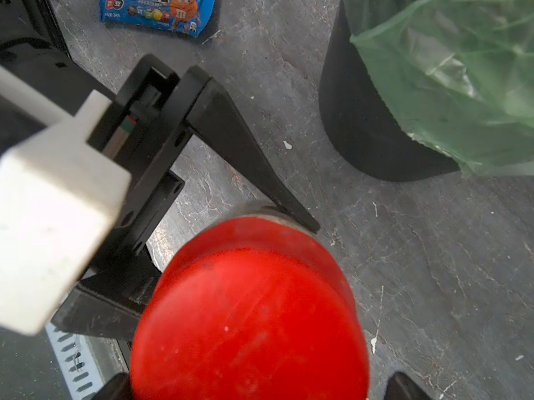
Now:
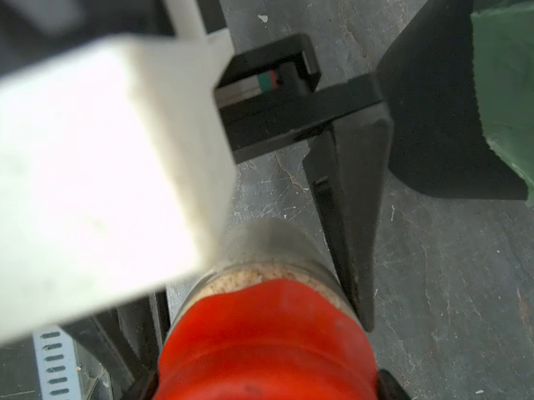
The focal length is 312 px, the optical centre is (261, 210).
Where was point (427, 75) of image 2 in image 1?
[346, 88]
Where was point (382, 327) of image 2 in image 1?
[399, 321]
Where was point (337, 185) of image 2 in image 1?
moved
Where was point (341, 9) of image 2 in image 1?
[273, 45]
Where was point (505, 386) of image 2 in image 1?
out of view
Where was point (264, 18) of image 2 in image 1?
hidden
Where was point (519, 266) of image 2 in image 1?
[518, 220]
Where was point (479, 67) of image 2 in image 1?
[373, 77]
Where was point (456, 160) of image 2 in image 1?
[399, 151]
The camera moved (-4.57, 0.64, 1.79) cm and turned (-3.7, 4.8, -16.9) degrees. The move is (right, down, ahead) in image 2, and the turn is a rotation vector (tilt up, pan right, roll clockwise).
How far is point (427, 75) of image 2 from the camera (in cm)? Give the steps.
Same point in image 1: (346, 88)
Lens distortion: small, but non-square pixels can throw off triangulation
Depth by eye ≈ 21.3 cm
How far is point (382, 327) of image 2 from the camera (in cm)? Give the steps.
Same point in image 1: (399, 321)
Lens distortion: small, but non-square pixels can throw off triangulation
Depth by eye ≈ 33.3 cm
